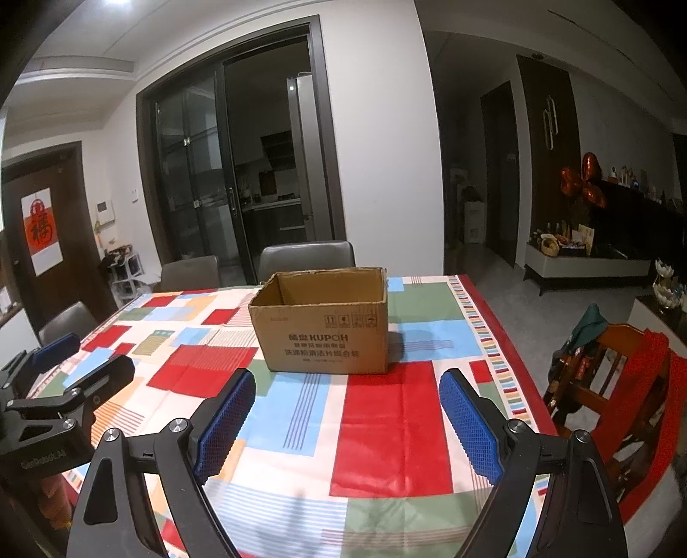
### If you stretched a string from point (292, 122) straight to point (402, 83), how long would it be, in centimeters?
79.2

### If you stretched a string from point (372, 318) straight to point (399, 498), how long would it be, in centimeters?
26.6

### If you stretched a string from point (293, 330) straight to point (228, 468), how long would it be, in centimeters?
25.4

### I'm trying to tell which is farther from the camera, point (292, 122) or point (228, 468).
point (292, 122)

